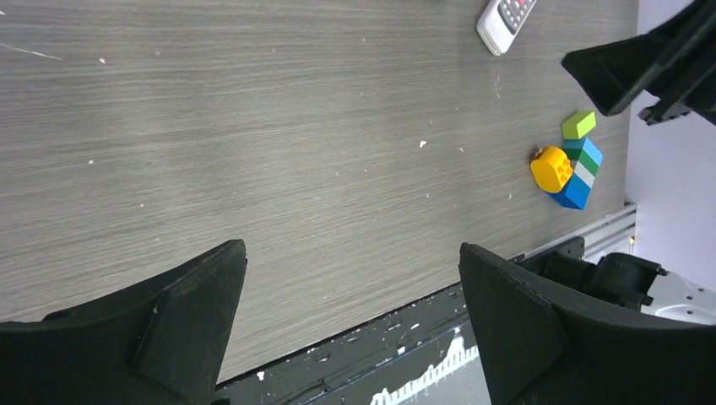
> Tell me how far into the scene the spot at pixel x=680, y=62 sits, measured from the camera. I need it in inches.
I'd estimate 10.9 inches.
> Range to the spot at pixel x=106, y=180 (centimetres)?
It's 27.0 centimetres away.
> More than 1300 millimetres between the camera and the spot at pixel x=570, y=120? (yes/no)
no
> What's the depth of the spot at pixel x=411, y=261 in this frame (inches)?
17.4 inches, roughly.
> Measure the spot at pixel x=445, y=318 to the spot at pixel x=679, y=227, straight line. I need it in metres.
The distance is about 0.544 metres.
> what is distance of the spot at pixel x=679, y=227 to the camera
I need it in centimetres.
Depth: 68.7 centimetres.
